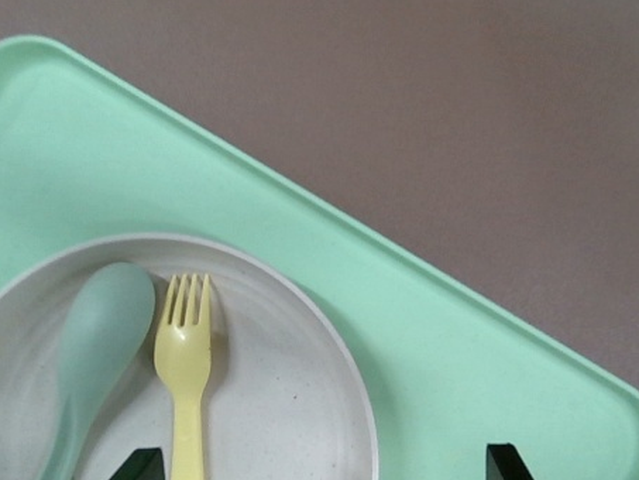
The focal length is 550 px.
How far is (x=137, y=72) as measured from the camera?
0.28 meters

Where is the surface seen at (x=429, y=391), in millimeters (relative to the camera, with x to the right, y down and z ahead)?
(51, 71, 249)

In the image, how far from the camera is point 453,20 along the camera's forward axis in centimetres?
27.0

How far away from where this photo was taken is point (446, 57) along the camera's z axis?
0.27m

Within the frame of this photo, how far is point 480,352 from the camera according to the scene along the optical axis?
24.8 centimetres

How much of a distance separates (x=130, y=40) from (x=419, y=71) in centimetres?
14.6

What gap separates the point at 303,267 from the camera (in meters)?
0.26

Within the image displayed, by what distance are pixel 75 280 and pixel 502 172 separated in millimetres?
204

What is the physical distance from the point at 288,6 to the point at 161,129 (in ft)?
0.29

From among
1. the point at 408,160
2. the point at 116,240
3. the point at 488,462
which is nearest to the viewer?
the point at 488,462

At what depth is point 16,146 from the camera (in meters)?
0.28

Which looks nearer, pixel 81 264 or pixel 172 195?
pixel 81 264

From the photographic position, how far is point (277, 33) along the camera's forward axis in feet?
0.91

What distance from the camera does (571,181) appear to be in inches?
10.04

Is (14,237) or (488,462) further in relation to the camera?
(14,237)

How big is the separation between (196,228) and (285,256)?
0.04 meters

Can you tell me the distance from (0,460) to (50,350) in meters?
0.05

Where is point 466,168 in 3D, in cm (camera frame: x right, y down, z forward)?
(7.1, -3.4, 26.1)

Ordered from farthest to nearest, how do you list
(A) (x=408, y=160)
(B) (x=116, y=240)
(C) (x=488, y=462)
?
1. (A) (x=408, y=160)
2. (B) (x=116, y=240)
3. (C) (x=488, y=462)

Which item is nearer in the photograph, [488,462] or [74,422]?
[488,462]

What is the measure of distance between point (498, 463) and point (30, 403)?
0.22 meters

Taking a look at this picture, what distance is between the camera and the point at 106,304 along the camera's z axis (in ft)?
0.79

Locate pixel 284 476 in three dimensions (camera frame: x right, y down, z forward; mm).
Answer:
(-16, 109, 250)
